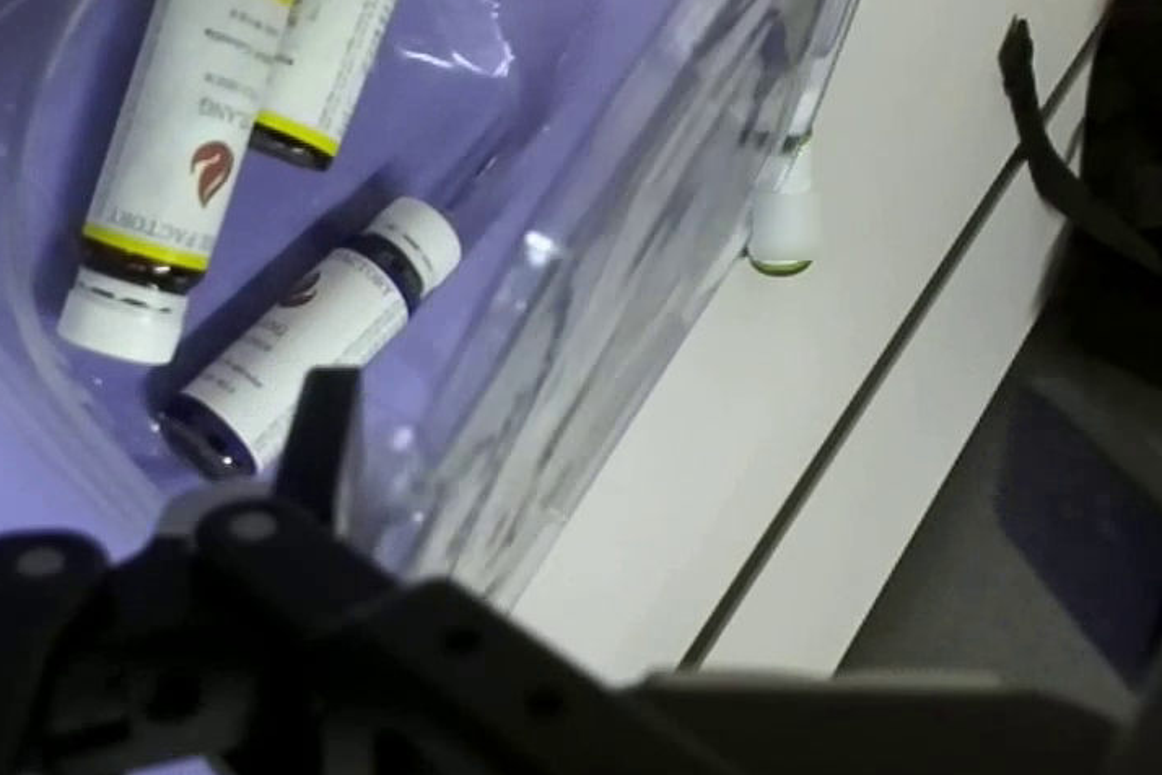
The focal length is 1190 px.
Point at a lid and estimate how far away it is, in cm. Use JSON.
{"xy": [122, 319], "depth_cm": 22.4}
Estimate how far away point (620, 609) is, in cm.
45.4
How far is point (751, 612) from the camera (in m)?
0.55
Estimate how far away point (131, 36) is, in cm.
23.6
